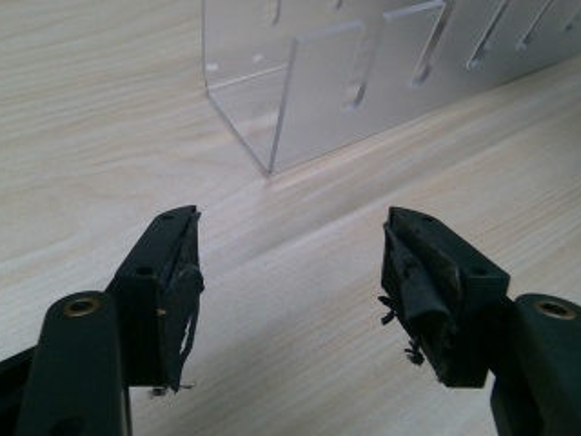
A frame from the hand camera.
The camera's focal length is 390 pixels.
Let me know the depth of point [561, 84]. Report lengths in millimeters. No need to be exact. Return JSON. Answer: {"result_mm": 260}
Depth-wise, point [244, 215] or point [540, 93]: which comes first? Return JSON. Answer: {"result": "point [244, 215]"}
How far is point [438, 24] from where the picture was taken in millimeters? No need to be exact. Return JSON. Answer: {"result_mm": 156}
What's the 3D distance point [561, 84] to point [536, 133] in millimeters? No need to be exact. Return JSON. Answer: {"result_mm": 58}
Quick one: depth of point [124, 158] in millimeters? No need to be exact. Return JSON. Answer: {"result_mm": 173}
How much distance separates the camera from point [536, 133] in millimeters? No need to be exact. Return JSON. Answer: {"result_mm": 230}
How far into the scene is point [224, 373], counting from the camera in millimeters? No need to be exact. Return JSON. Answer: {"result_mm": 130}
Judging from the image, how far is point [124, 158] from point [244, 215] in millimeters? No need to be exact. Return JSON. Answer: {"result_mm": 62}
